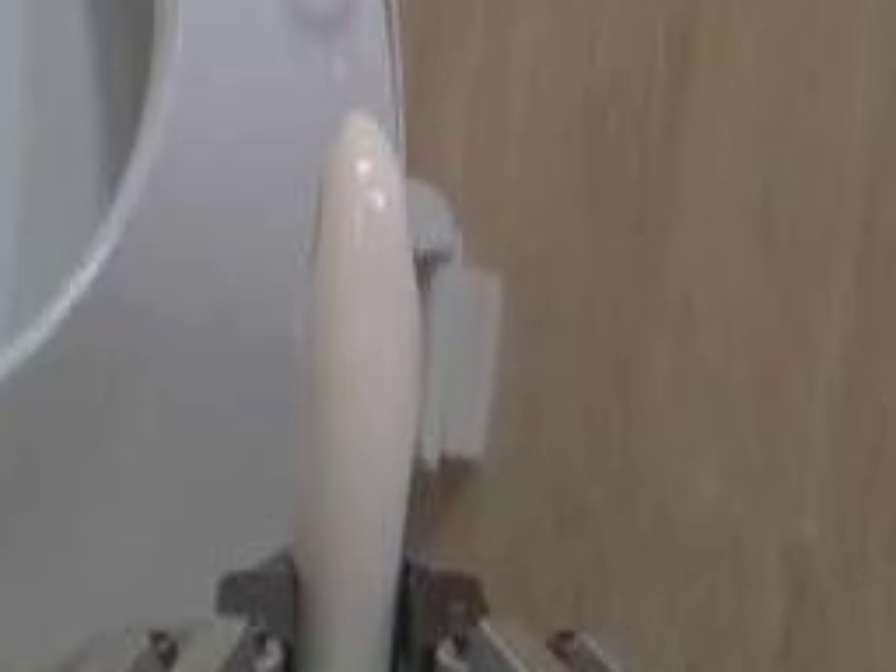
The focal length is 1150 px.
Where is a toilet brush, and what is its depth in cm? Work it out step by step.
Location: (351, 414)
Opposite edges: (305, 422), (417, 428)
Size in the image = sqrt((417 - 305)**2 + (428 - 422)**2) = 112 px
Real size ~ 1.7 cm
Distance = focal length * real size / size in the image = 1150 * 1.7 / 112 = 17.5 cm
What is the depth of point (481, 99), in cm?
83.2
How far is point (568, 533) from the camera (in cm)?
73.0
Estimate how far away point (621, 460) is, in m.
0.705
